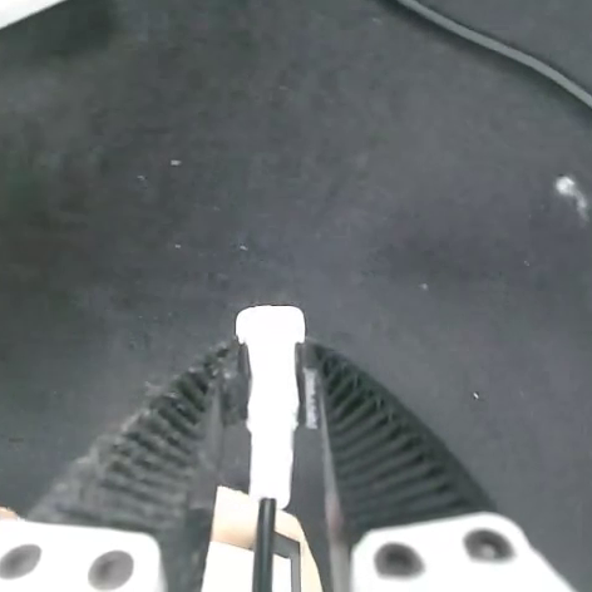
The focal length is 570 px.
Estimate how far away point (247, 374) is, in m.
0.122
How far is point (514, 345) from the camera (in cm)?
19.6
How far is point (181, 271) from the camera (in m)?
0.188
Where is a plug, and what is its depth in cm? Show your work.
Position in the image: (270, 410)
Endpoints: (270, 306), (270, 498)
Size in the image = 498 − 306 = 192 px
True size ≈ 4.0 cm
Distance from the camera = focal length × true size / size in the image = 570 × 4.0 / 192 = 11.9 cm
